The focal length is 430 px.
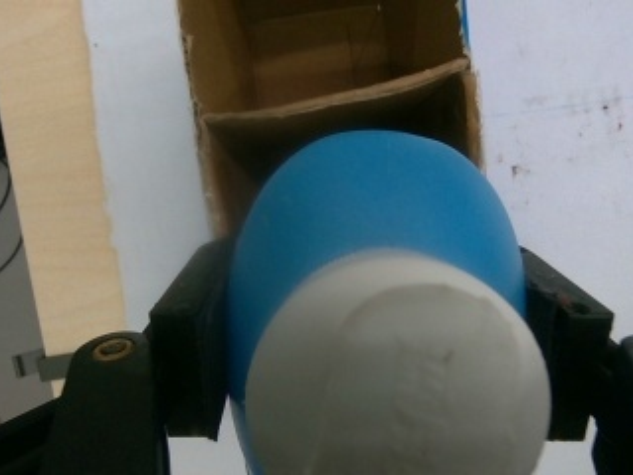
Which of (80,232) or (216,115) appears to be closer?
(216,115)

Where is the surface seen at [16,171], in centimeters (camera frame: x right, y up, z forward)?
(-24.3, 5.4, 34.6)

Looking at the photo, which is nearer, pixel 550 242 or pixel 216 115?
pixel 216 115

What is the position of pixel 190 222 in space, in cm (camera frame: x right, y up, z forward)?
(-9.6, 1.1, 33.0)

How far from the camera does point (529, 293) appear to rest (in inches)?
3.23

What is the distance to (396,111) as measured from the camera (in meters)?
0.180

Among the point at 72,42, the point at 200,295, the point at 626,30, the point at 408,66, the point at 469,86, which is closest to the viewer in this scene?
the point at 200,295

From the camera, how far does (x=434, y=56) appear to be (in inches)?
7.53

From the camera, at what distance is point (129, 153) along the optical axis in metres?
0.329

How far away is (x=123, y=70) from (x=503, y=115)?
0.931 ft

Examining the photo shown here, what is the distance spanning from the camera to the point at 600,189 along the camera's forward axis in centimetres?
31.0

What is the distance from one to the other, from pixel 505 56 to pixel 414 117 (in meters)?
0.157

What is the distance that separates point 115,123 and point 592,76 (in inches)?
13.88

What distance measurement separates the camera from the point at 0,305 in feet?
3.398

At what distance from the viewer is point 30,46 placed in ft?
1.098

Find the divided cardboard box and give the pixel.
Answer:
(224, 60)

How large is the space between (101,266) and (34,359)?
90.9cm

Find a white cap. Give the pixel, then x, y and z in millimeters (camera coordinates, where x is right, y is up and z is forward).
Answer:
[398,365], at (10, -16, 55)

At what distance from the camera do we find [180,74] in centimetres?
32.0
